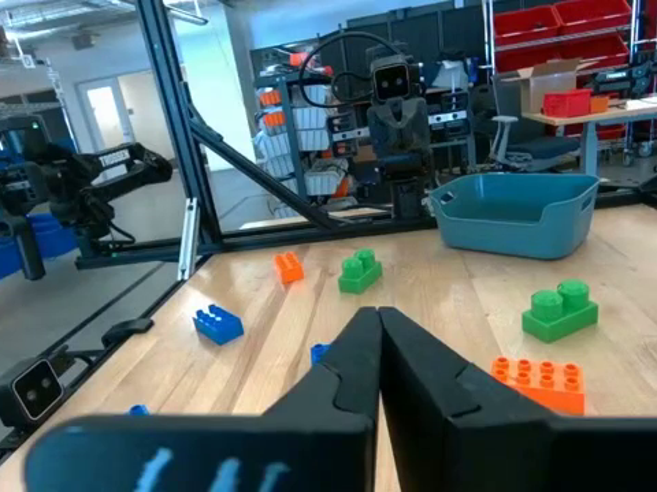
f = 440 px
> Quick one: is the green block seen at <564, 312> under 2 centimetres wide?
no
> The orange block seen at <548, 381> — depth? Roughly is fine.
approx. 32 centimetres
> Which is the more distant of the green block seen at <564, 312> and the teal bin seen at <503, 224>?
the teal bin
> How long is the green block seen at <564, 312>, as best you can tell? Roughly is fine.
approx. 6 centimetres
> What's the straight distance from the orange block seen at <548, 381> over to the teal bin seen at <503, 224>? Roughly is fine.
approx. 28 centimetres
